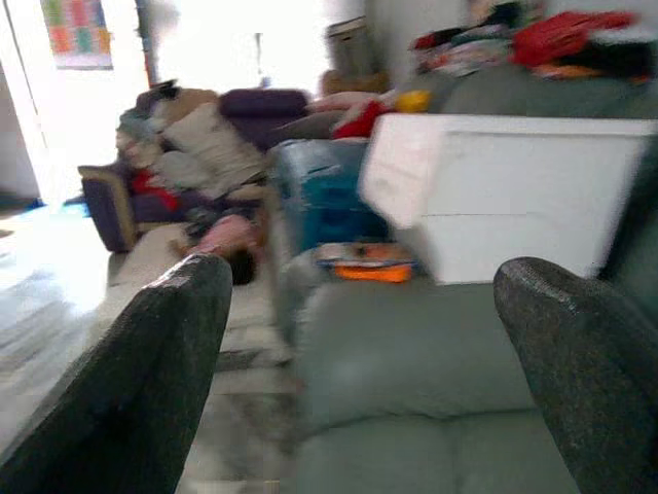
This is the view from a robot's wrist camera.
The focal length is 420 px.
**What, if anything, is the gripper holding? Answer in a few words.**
Nothing; it's open and empty

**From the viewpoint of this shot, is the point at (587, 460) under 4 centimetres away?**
No

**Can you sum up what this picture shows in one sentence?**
A robot gripper's two dark fingers reach towards a greenish-grey sofa with a white box-like object on it, in a bright, cluttered room with clothes piled on the furniture.

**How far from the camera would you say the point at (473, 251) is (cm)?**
70.9

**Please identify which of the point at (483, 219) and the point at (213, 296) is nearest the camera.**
point at (213, 296)

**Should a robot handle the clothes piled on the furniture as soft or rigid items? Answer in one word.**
Soft

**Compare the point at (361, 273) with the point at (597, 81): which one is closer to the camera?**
point at (361, 273)

